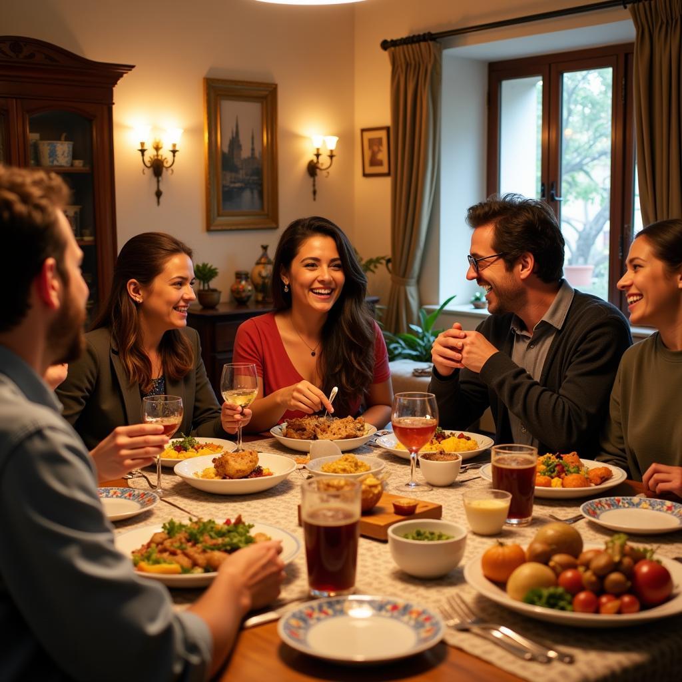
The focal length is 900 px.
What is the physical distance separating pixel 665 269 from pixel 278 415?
1.19 m

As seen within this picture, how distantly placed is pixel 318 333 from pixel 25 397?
6.94 ft

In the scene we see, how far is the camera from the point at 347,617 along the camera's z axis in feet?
4.35

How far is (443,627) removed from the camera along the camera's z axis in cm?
126

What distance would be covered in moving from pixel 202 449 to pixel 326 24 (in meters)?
4.97

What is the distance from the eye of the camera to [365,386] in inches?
121

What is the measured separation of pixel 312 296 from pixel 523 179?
3.63 m

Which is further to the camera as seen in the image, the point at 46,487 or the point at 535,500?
the point at 535,500

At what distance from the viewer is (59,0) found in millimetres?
5246

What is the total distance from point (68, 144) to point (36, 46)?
53cm

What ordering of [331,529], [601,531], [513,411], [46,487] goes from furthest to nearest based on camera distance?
[513,411] > [601,531] > [331,529] > [46,487]

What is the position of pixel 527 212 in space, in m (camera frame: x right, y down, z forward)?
(0.58, -0.40, 2.80)

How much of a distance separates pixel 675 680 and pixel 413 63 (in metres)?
5.37

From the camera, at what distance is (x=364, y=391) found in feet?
10.2

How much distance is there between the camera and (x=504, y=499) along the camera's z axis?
1.68 metres

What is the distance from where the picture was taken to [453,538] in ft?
5.00

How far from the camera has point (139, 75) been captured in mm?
5629

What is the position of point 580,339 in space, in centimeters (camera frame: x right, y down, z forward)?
(68, 0, 256)

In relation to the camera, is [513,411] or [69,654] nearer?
[69,654]

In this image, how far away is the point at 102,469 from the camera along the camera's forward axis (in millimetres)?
1820

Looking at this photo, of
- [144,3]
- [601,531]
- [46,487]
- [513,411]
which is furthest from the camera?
[144,3]

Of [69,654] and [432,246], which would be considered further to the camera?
[432,246]

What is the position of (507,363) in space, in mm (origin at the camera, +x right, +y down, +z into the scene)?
(464, 64, 2516)
